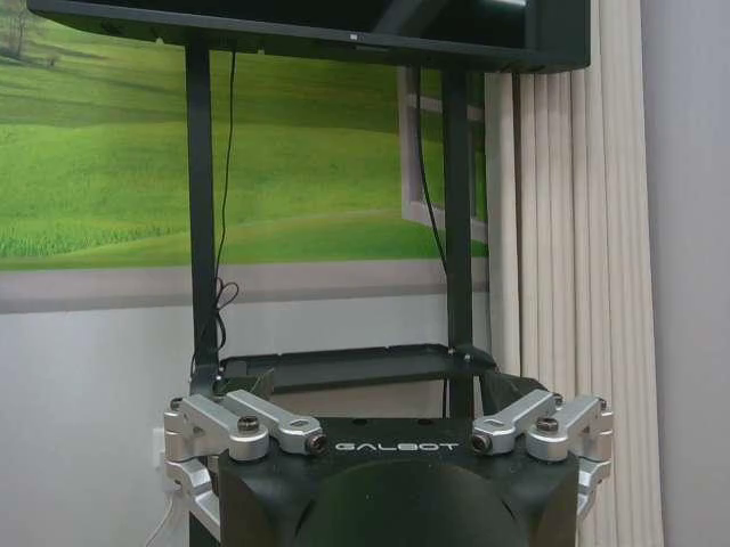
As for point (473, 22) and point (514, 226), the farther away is point (514, 226).
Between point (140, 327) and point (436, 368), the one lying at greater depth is point (140, 327).
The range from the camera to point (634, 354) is 38.9 inches.
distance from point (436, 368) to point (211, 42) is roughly 26.4 inches
